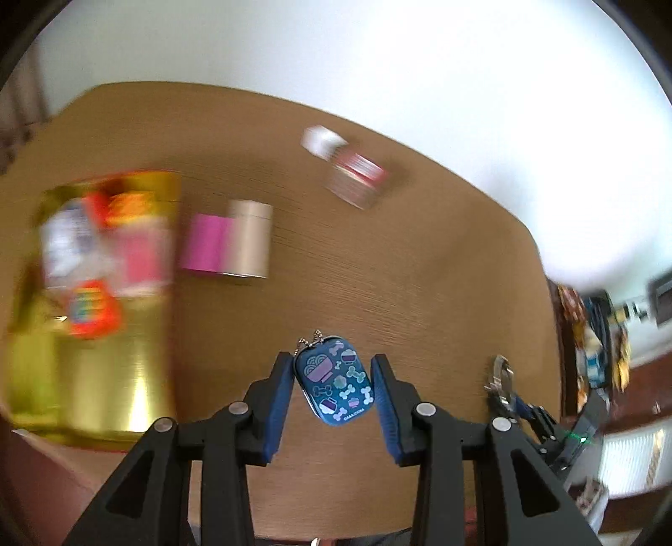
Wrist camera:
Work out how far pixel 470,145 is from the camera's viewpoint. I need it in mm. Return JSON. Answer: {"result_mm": 397}
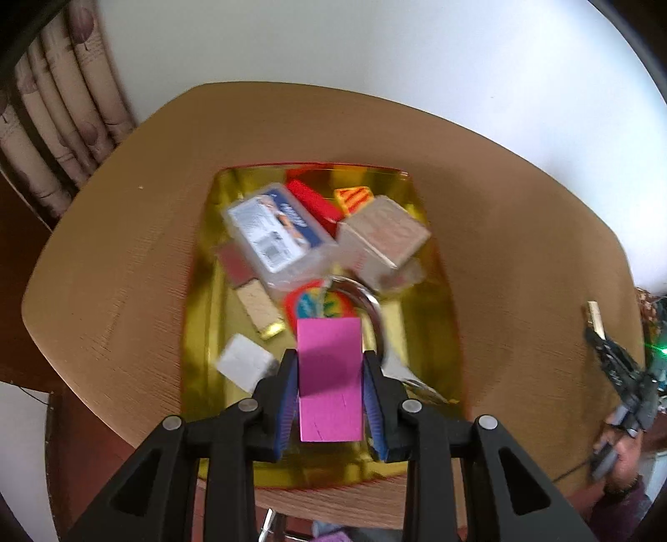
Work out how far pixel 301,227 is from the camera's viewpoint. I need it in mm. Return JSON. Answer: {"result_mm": 192}
